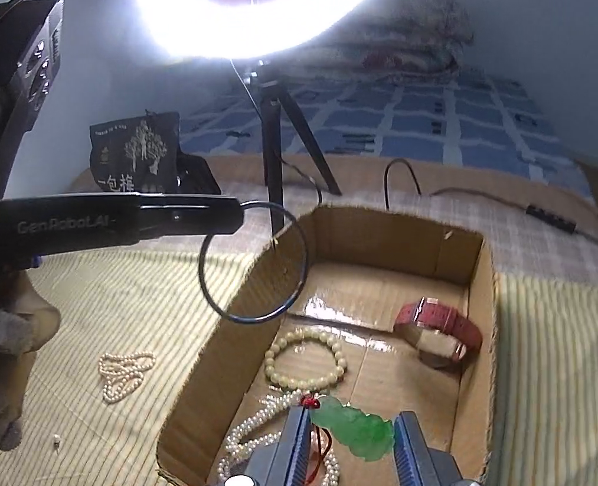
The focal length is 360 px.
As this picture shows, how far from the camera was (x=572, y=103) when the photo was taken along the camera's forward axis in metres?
1.177

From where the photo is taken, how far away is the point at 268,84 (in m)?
0.384

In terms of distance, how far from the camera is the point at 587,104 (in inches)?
45.01

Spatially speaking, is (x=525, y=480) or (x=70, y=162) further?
(x=70, y=162)

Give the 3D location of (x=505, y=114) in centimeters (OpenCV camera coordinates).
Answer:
(52.5, -37.6, 81.9)

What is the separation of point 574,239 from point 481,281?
217 mm

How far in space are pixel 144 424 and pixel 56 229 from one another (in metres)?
0.224

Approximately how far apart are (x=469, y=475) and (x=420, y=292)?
0.605ft

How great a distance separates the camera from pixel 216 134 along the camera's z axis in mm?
807

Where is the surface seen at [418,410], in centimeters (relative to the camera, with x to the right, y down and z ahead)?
(8.3, 11.6, 22.5)

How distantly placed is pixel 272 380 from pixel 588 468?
25.2 centimetres

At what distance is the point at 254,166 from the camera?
587 millimetres

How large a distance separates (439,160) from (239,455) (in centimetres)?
53.7

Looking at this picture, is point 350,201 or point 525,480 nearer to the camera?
point 525,480

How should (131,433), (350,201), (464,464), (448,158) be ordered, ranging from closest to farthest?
(464,464) < (131,433) < (350,201) < (448,158)

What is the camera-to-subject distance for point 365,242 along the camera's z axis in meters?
0.339

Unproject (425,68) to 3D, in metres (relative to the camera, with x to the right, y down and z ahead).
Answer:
(0.352, -0.548, 0.968)

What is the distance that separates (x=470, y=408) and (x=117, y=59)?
975 mm

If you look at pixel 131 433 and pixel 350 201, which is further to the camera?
pixel 350 201

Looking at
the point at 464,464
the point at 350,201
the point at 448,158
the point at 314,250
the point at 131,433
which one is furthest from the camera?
the point at 448,158

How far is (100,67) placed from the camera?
69.8 centimetres

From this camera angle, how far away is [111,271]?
1.377ft

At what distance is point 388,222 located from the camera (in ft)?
1.051
